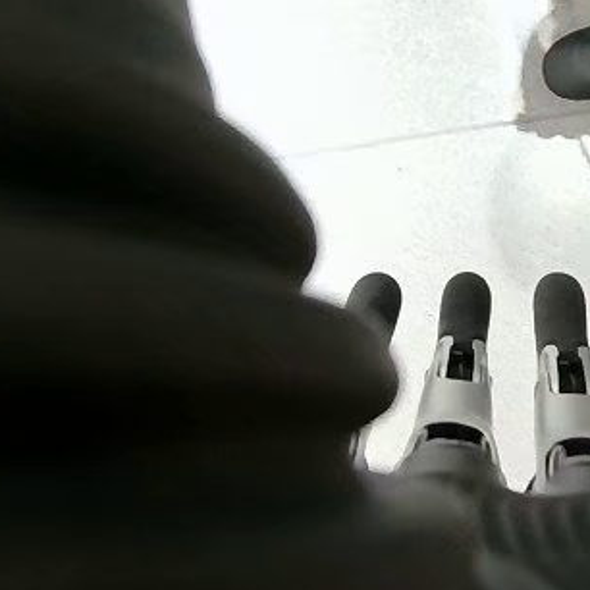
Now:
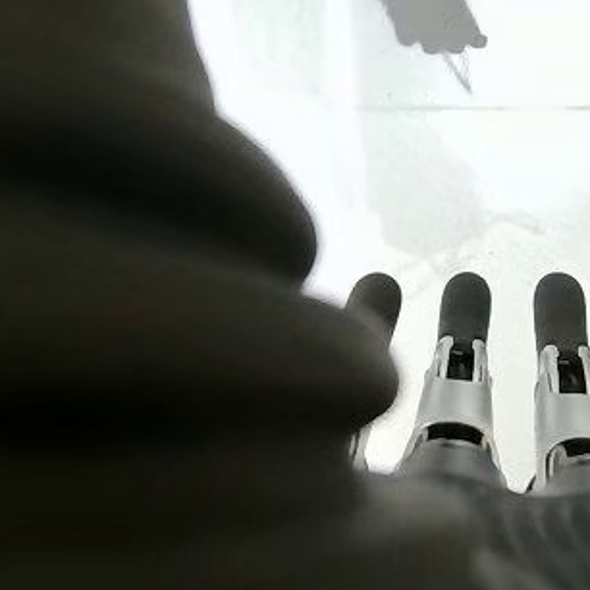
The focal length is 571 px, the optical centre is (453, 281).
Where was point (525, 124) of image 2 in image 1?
[388, 155]
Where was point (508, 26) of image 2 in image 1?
[357, 67]
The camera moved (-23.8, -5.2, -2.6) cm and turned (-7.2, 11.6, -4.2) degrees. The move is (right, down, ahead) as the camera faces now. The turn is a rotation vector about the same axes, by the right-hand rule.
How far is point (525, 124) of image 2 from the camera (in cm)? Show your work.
Match in image 1: (388, 155)
Lens distortion: small
With the camera's turn undone = (388, 155) rotated by (7.2, -11.6, 4.2) degrees = (275, 60)
Shift in x = 275 - 525 = -250 px
Pixels from centre = 275 - 453 = -178 px
Depth = (focal length * move right - pixels from centre * move ahead) / shift = (571 * (-23.8) - (-178) * (-2.6)) / (-250) = (-13589.8 - 462.8) / (-250) = -14052.6 / (-250) = 56.2 cm
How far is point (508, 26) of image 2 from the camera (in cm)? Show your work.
Match in image 1: (357, 67)
Lens distortion: small
With the camera's turn undone = (357, 67) rotated by (7.2, -11.6, 4.2) degrees = (243, -47)
Shift in x = 243 - 508 = -265 px
Pixels from centre = 243 - 453 = -210 px
Depth = (focal length * move right - pixels from centre * move ahead) / shift = (571 * (-23.8) - (-210) * (-2.6)) / (-265) = (-13589.8 - 546) / (-265) = -14135.8 / (-265) = 53.3 cm
